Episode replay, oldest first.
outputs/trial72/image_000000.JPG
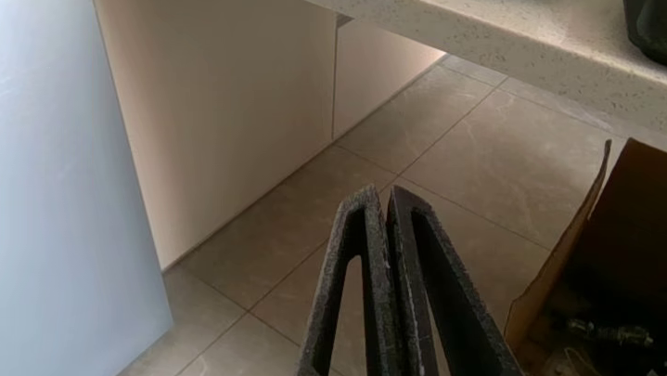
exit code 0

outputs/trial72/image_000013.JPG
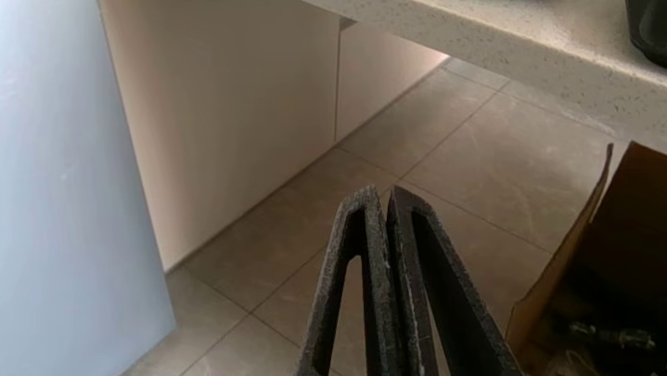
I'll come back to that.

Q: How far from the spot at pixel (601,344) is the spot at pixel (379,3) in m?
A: about 0.88 m
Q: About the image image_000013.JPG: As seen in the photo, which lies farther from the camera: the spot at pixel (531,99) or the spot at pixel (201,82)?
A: the spot at pixel (531,99)
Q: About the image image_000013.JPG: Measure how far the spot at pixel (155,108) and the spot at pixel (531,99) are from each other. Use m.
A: about 1.28 m
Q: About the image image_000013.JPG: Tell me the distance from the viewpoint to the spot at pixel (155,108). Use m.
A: about 1.05 m
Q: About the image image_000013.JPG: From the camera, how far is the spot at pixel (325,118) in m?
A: about 1.51 m
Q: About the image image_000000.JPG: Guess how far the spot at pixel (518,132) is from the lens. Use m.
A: about 1.78 m
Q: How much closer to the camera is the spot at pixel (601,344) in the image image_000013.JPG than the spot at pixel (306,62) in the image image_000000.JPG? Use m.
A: 0.21 m
